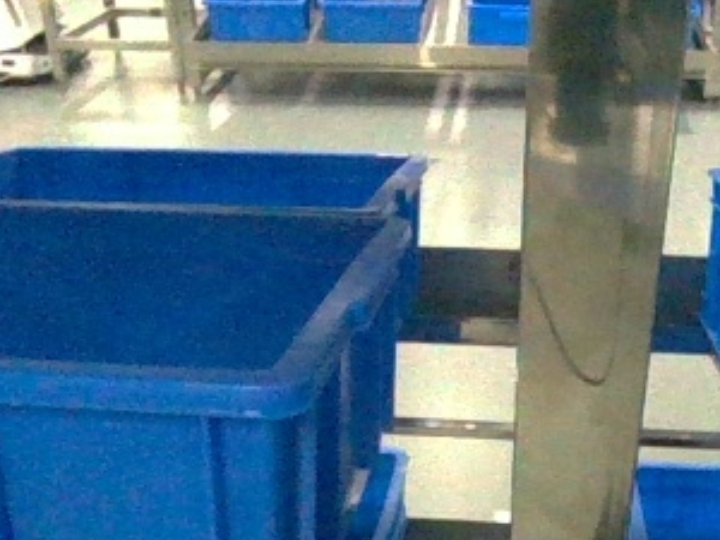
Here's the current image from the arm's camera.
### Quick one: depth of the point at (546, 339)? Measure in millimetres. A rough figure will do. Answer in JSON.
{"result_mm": 268}

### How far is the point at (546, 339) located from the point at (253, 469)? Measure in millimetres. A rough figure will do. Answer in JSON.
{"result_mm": 183}

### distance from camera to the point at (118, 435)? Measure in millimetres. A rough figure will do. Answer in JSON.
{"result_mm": 414}

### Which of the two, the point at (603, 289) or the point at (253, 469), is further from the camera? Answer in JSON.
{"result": "point at (253, 469)"}

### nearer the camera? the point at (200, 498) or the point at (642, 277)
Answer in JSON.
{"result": "point at (642, 277)"}

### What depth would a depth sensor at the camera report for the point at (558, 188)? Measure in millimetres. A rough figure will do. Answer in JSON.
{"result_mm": 251}

